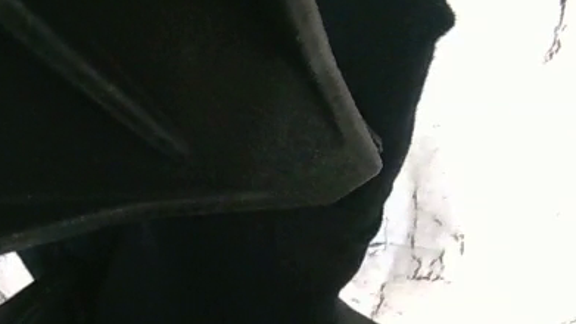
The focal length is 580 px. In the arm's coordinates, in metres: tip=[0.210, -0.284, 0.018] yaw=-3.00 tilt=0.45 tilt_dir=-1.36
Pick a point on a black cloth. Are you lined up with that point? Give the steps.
Black cloth: pixel (212, 308)
Where the gripper would land: (184, 277)
Offset right in the picture ≈ 0.009 m
Offset up in the picture ≈ 0.023 m (measured parallel to the ground, though from here the point appears below the landing spot)
Picture right, in the arm's axes = (cos(yaw), sin(yaw)) = (cos(-3.00), sin(-3.00)) = (-0.990, -0.141)
Picture up, in the arm's axes = (-sin(yaw), cos(yaw)) = (0.141, -0.990)
Move = offset right · picture right + offset up · picture up = 0.009 · (-0.990, -0.141) + 0.023 · (0.141, -0.990) = (-0.006, -0.024) m
Goal = tip + move = (0.210, -0.284) + (-0.006, -0.024) = (0.204, -0.308) m
Length of the move = √((-0.006)² + (-0.024)²) = 0.025 m
Lined up (within 0.02 m)? 0.025 ≥ 0.02, so no
